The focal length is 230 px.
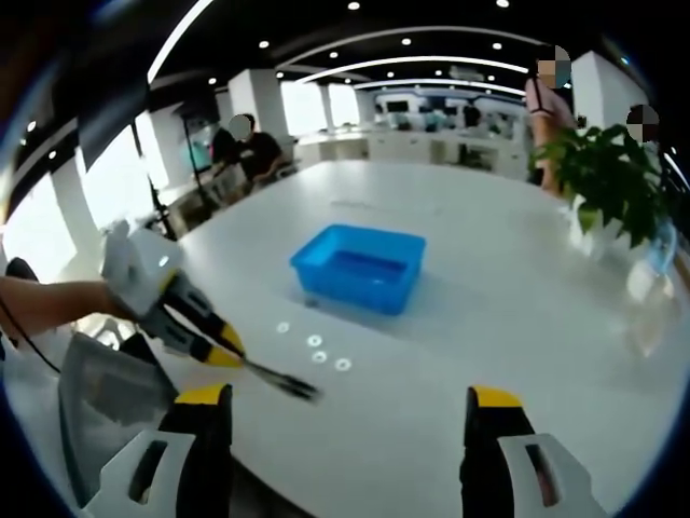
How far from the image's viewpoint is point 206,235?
1.975 feet

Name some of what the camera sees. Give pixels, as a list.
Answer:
- person (257, 151)

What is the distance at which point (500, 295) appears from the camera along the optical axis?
11.15 inches

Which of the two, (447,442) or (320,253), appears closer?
(447,442)

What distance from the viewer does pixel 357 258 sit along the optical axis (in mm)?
391

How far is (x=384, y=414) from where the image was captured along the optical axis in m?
0.189

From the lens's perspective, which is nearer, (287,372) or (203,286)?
(287,372)

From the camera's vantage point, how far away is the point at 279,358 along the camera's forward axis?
0.255m

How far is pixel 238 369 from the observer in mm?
244

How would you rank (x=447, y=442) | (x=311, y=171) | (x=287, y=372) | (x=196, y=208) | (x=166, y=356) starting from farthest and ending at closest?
(x=196, y=208) > (x=311, y=171) > (x=166, y=356) > (x=287, y=372) > (x=447, y=442)

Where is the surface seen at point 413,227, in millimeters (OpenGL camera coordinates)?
(138, 100, -463)

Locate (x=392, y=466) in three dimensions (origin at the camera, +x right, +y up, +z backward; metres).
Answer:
(0.040, -0.169, -0.146)

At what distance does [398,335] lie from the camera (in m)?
0.263

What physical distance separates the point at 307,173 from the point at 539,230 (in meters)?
0.975

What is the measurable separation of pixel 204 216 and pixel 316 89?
409.1 centimetres

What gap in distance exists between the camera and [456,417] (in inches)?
6.78

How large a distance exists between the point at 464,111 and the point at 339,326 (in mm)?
5030

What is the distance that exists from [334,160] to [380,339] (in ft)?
11.159
